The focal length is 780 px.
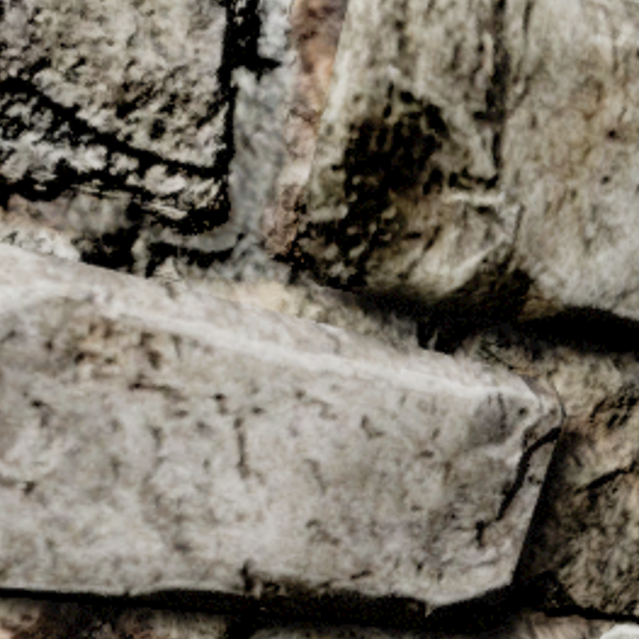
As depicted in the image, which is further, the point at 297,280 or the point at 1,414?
the point at 297,280

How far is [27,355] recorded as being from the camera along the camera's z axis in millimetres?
1214

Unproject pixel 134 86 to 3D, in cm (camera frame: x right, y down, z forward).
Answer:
(-26, -33, 124)

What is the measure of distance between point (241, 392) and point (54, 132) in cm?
46

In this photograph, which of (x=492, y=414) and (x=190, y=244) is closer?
(x=190, y=244)

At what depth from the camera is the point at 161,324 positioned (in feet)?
4.08

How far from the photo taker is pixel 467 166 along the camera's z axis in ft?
4.22

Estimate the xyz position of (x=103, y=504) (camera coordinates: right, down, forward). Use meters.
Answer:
(-0.34, 0.30, 1.28)

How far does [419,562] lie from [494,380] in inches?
14.6

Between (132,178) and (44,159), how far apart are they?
121 millimetres

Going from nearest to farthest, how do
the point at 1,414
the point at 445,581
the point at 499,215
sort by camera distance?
the point at 1,414 → the point at 499,215 → the point at 445,581

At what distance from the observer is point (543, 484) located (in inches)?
58.9

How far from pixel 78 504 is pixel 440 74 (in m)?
0.88

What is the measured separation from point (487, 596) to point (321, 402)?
0.54 metres

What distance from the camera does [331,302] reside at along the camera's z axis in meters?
1.35

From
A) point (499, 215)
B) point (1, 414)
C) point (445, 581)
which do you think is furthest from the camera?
point (445, 581)

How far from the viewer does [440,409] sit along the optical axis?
1.36 metres

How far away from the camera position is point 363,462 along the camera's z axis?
1348 mm

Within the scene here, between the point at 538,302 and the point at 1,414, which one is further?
the point at 538,302

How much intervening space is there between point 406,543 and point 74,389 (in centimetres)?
63

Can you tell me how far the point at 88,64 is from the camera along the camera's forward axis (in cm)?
122

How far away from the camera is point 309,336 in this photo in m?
1.33

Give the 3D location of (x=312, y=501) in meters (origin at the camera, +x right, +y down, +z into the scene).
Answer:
(-0.01, 0.32, 1.34)
